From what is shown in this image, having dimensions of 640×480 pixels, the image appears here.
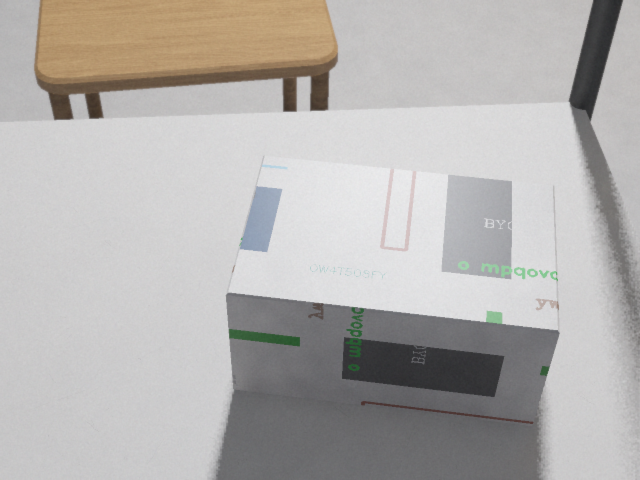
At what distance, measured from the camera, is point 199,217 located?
18.62 inches

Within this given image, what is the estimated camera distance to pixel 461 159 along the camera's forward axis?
505 mm

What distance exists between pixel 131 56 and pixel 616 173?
1015 millimetres

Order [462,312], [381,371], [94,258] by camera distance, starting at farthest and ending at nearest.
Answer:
[94,258] > [381,371] > [462,312]

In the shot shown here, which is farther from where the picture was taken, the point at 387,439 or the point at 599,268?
the point at 599,268

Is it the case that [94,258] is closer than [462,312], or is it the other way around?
[462,312]

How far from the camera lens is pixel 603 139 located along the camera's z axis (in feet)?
6.694

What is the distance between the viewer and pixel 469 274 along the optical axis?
0.370m

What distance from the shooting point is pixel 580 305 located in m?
0.438

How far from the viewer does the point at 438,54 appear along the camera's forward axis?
7.340ft

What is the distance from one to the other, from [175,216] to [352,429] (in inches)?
5.63

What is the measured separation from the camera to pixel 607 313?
1.429ft

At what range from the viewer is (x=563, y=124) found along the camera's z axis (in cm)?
52.5

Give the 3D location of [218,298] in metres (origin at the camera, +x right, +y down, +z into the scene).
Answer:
(-0.045, 0.026, 0.438)

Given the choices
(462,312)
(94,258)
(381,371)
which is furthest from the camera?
(94,258)

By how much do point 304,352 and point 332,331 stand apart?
18mm

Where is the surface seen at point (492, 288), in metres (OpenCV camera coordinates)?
(0.063, 0.018, 0.365)

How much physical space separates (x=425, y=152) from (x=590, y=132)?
8.9 cm

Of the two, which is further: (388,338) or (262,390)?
(262,390)

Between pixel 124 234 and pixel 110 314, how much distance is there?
48mm

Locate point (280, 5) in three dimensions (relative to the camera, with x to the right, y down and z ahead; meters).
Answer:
(-0.061, -0.361, 1.538)

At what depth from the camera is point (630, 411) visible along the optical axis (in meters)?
0.400

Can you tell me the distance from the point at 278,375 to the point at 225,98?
1.768 meters
